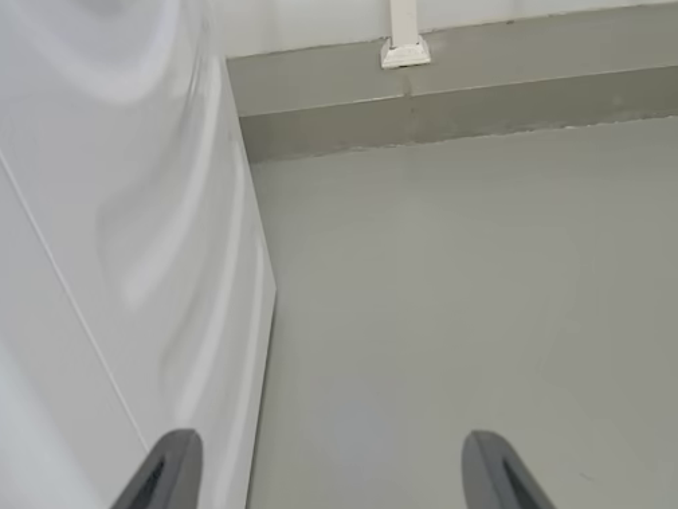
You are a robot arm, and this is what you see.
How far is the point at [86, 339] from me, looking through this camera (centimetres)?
28.9 centimetres

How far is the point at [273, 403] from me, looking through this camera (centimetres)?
64.8 centimetres

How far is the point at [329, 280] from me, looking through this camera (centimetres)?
81.5 centimetres

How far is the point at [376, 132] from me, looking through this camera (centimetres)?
107.8 centimetres

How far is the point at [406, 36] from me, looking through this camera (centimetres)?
112.9 centimetres

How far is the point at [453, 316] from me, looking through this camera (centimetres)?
73.6 centimetres

